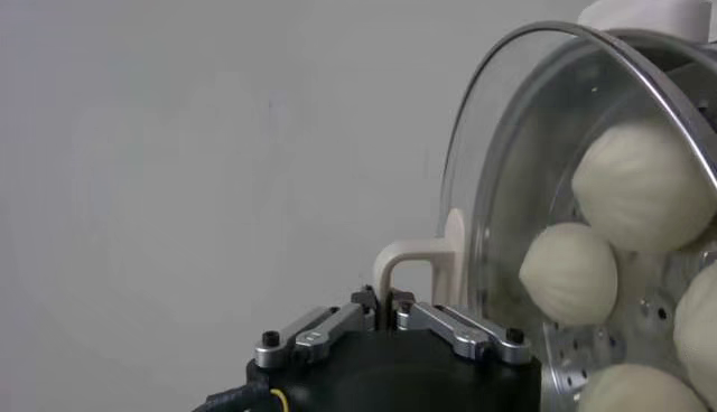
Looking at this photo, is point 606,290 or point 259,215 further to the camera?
point 259,215

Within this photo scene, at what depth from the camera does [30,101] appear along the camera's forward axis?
49.9 cm

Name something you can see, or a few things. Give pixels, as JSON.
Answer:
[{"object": "clear glass cover", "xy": [504, 146]}]

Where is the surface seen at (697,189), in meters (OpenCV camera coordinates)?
(0.169, -0.010, 0.184)

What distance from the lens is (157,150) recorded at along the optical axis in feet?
1.658

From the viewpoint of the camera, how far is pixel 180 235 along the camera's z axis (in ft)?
1.697

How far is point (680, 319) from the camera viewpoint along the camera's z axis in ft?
0.504

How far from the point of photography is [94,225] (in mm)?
515

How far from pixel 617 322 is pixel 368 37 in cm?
42.3

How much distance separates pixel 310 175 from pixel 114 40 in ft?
1.048

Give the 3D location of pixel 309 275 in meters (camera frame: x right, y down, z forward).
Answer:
(-0.074, 0.094, 0.524)

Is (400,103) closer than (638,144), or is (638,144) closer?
(638,144)

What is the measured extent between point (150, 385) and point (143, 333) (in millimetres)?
82

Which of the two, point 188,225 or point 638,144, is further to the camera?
point 188,225

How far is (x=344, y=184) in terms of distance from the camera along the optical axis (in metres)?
0.510

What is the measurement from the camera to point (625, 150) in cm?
20.1

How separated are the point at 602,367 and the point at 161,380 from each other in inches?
22.19

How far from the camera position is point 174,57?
19.44 inches
